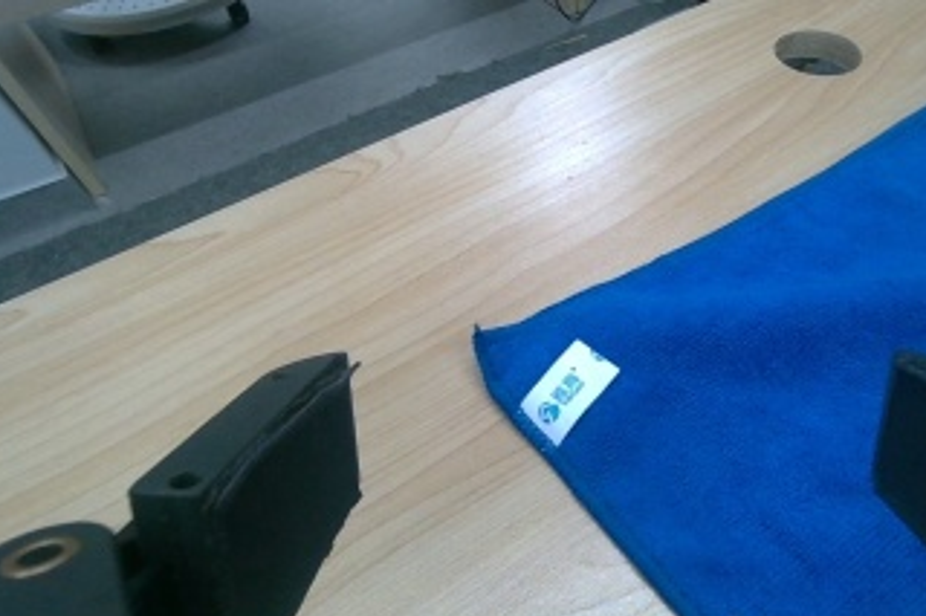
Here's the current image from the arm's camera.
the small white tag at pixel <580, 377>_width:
0.02 m
